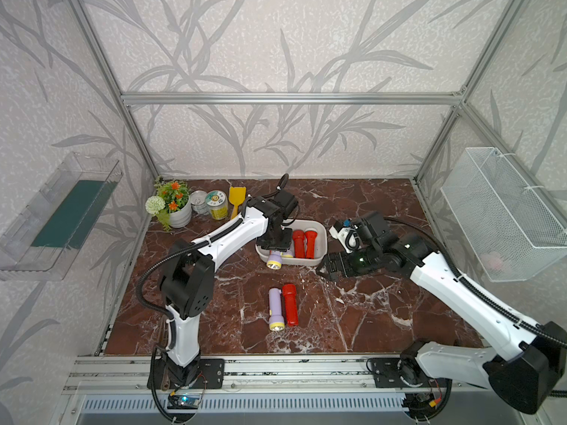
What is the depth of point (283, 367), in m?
0.770
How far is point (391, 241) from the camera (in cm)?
59.1
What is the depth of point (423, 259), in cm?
51.1
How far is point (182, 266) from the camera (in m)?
0.554
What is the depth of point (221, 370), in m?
0.752
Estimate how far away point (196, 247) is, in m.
0.514
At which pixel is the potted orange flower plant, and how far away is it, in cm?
(171, 204), 96.9 cm
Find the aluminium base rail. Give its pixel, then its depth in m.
(121, 374), 0.765 m
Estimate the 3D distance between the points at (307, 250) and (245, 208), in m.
0.411
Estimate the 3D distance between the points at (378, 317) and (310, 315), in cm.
21.1
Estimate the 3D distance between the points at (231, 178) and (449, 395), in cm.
104.9
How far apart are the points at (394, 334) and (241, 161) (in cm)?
86.2
